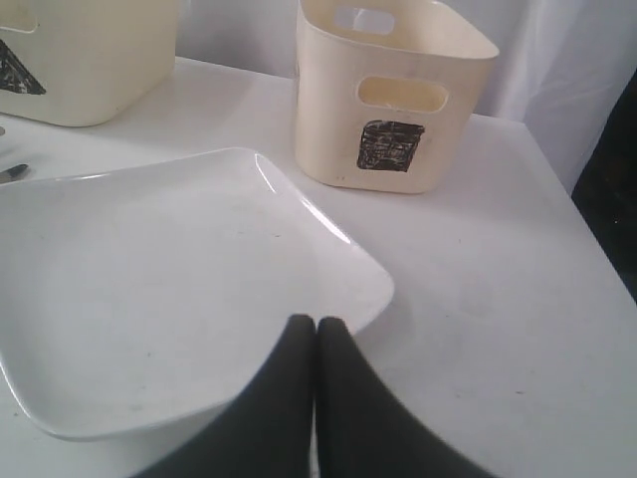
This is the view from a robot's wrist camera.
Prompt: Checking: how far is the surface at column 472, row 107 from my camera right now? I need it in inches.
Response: 17.3 inches

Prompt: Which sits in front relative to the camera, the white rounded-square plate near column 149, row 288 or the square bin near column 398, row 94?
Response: the white rounded-square plate

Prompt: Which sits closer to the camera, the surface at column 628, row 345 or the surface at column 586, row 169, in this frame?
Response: the surface at column 628, row 345

